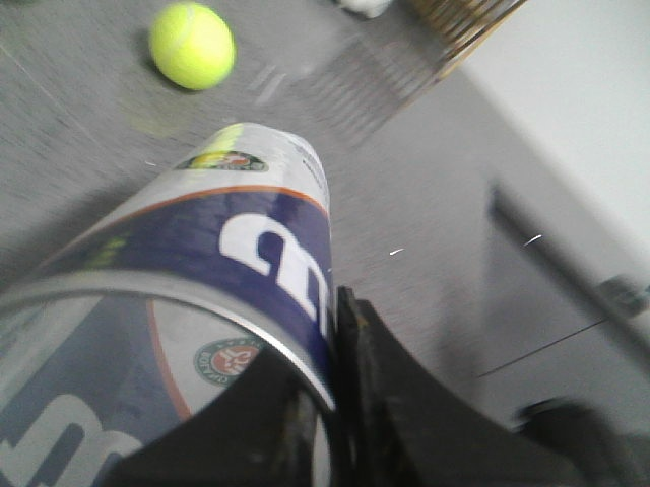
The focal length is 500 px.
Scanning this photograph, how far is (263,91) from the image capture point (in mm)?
498

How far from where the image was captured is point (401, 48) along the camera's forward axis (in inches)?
36.37

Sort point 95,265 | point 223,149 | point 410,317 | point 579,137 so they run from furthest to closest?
point 579,137, point 410,317, point 223,149, point 95,265

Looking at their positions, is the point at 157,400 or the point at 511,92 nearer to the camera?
the point at 157,400

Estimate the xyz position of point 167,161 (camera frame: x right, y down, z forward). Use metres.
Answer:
(-0.114, -0.042, 0.357)

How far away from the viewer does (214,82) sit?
41.5 cm

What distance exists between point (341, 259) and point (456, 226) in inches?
10.58

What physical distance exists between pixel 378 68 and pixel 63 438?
0.735 m

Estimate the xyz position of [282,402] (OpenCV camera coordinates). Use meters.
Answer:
(-0.007, 0.028, 0.076)

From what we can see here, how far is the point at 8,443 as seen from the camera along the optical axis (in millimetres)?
110

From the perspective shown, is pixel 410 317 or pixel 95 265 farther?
pixel 410 317

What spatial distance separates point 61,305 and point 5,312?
0.084 ft

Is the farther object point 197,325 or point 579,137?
point 579,137

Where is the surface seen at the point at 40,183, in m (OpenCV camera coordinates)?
(-0.160, -0.021, 0.281)

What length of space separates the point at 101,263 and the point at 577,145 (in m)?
1.311

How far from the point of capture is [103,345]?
0.408 feet

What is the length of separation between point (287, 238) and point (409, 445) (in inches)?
2.72

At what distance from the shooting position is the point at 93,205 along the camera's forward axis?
0.974ft

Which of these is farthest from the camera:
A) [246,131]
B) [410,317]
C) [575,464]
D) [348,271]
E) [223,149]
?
[410,317]

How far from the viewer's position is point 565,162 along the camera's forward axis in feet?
4.080

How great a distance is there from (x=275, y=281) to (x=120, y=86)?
311mm

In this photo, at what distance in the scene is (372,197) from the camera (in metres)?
0.540

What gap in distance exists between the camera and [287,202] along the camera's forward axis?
144 mm
